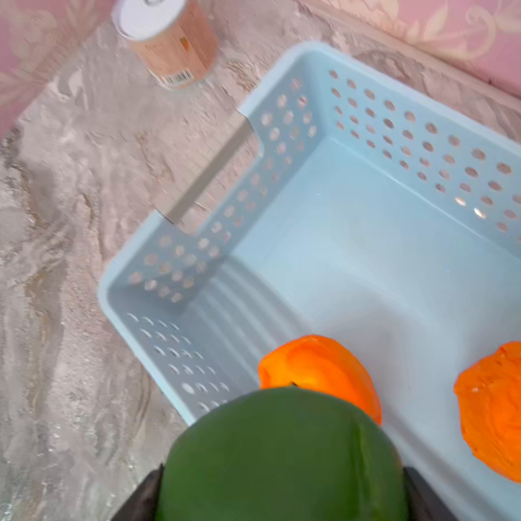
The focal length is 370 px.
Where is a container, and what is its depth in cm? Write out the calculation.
Location: (157, 14)
Edges: (130, 44), (202, 10)
Span in the image = sqrt((202 - 130)^2 + (44 - 10)^2) = 80 px
True span: about 7.3 cm
Depth = focal length * true span / span in the image = 370 * 7.3 / 80 = 33.8 cm
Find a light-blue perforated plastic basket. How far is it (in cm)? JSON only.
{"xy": [399, 236], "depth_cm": 27.4}
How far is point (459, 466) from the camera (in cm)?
22.6
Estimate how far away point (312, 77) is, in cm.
26.1
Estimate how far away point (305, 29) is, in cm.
36.0
